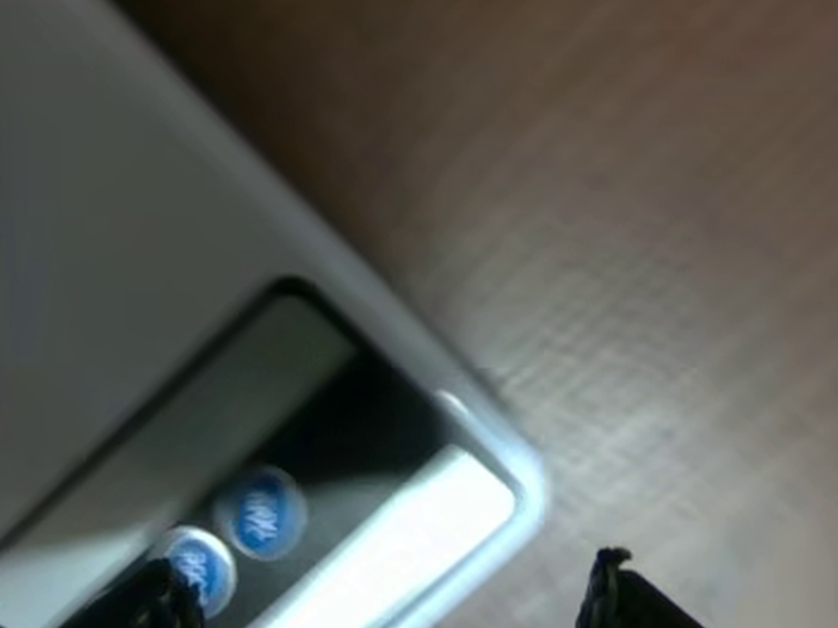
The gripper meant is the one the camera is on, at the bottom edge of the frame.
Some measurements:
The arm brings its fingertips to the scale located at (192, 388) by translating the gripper 0.026 m to the left, 0.022 m up and 0.018 m forward.
